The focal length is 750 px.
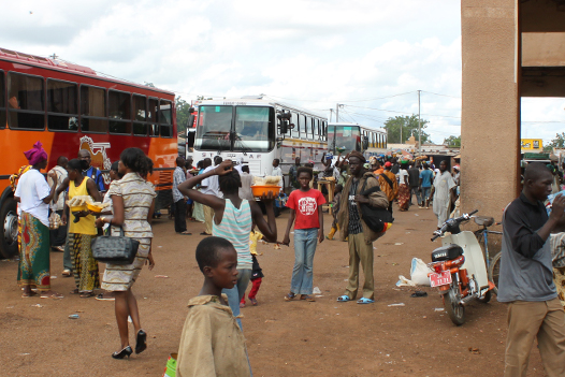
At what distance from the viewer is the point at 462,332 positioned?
26.0ft

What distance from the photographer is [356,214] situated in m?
9.22

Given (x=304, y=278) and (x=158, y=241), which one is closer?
(x=304, y=278)

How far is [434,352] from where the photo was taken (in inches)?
281

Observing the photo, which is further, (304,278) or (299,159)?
(299,159)

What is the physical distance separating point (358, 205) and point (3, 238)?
631 centimetres

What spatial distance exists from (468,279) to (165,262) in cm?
582

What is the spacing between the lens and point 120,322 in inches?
254

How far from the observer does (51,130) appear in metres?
13.9

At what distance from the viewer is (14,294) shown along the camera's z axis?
9437 mm

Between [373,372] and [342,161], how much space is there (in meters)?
15.5

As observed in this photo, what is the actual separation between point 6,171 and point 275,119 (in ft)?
32.9

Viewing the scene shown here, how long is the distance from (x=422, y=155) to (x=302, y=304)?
113ft

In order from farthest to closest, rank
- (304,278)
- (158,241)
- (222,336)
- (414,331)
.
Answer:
(158,241) → (304,278) → (414,331) → (222,336)

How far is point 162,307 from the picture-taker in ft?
29.1

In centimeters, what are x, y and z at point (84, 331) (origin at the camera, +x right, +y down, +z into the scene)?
(-200, 144, 760)

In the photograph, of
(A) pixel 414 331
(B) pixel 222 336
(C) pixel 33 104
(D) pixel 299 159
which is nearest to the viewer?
(B) pixel 222 336

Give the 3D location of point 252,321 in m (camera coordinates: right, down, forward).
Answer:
(-0.33, 1.46, 8.26)

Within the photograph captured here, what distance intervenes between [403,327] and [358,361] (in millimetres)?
1508

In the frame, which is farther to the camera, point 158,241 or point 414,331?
point 158,241

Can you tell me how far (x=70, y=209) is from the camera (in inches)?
356

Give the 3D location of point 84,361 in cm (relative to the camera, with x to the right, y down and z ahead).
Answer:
(-172, 150, 652)

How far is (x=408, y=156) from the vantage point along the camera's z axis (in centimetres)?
4516
